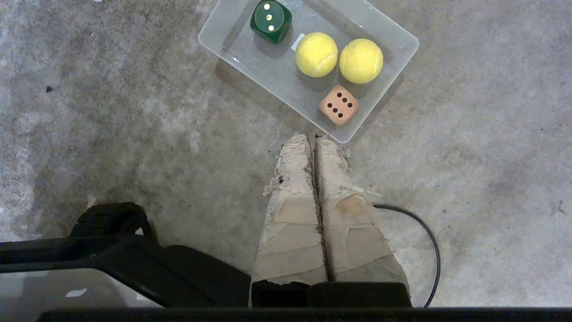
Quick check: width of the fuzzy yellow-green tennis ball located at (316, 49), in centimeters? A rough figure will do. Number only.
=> 6
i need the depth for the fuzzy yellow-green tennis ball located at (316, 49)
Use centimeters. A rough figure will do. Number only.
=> 42
